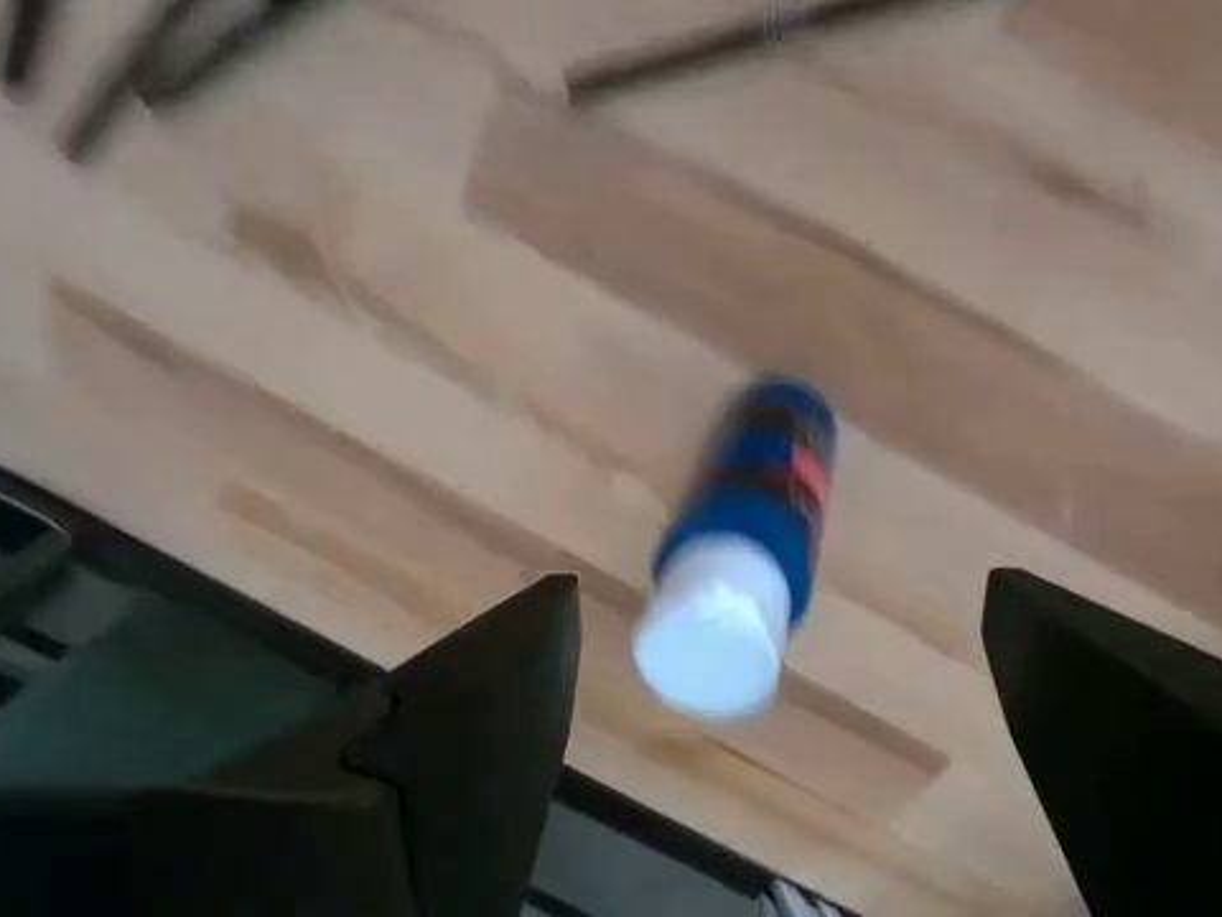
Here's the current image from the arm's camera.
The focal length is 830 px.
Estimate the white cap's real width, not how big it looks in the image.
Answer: 1.0 inches or so.
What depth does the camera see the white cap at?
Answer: Roughly 5.8 inches from the viewpoint.
